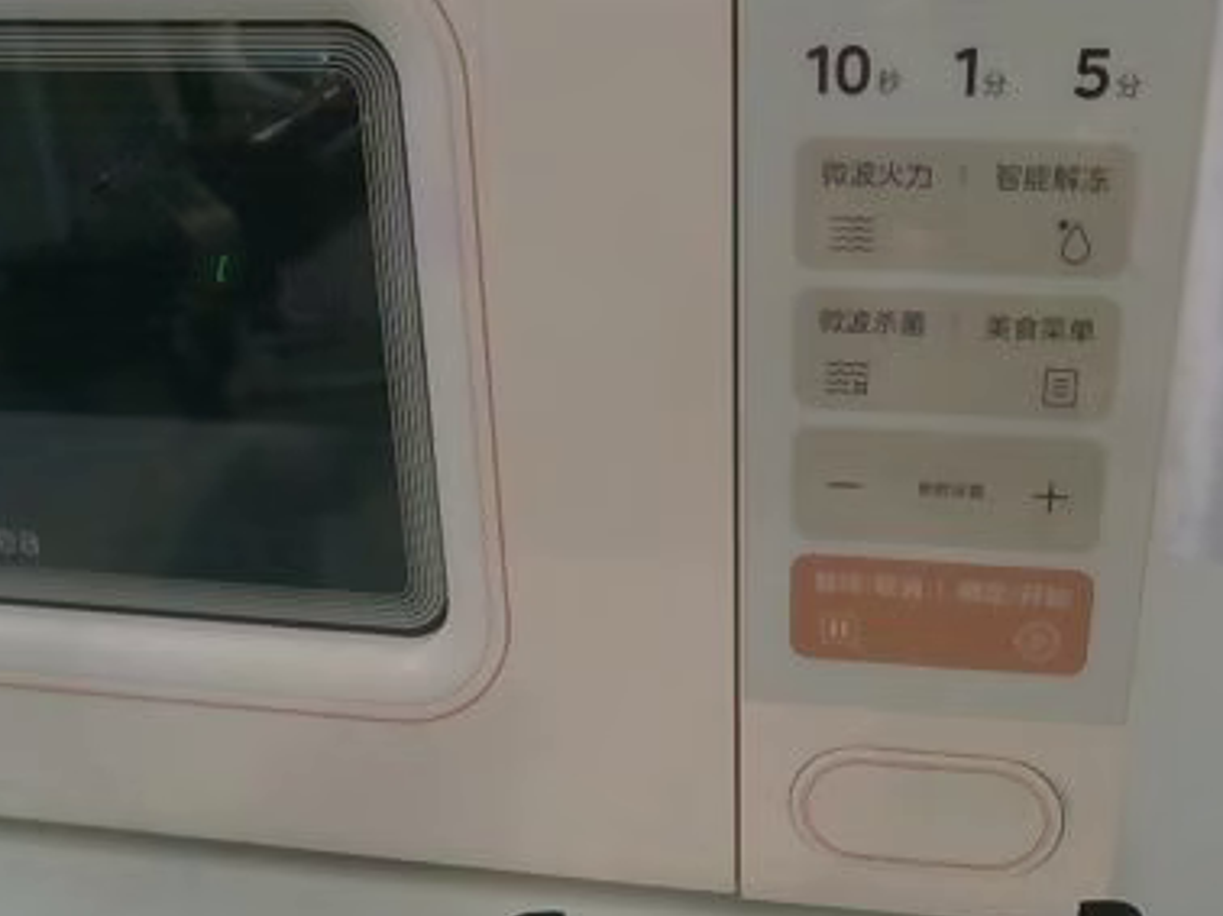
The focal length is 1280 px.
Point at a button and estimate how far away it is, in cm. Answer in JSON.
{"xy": [881, 807], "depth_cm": 27.1}
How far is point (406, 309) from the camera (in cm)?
24.9
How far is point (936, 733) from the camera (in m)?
0.262
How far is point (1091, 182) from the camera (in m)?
0.216
